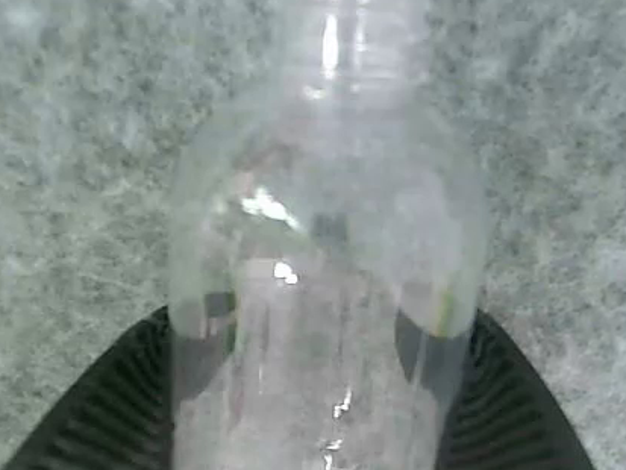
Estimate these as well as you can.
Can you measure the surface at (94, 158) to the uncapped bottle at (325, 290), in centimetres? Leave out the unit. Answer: 4.5
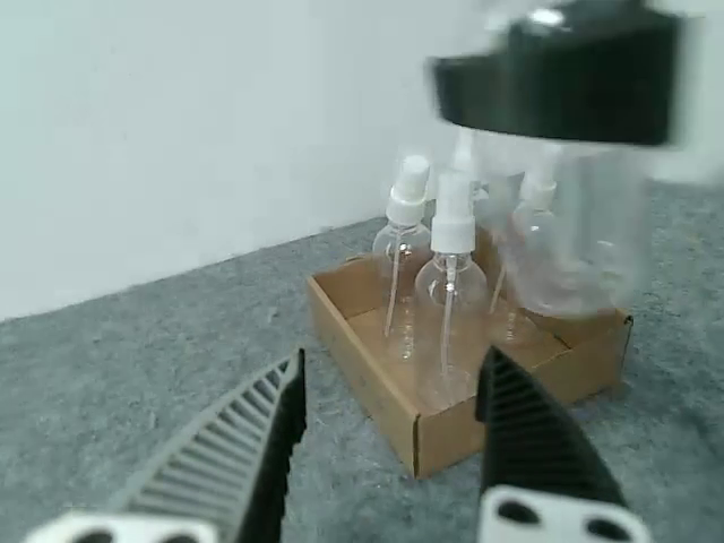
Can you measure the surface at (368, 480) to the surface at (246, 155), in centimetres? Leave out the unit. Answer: 33.9
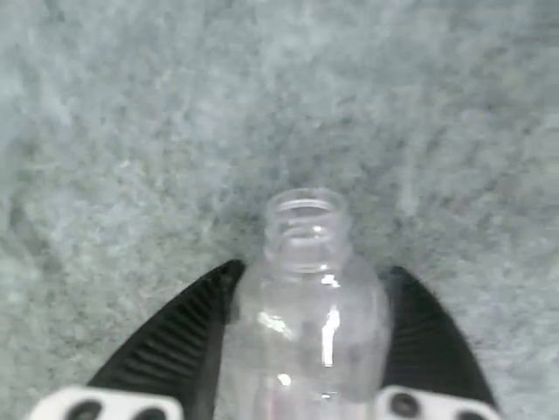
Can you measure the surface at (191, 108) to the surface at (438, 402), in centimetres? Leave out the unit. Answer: 8.7
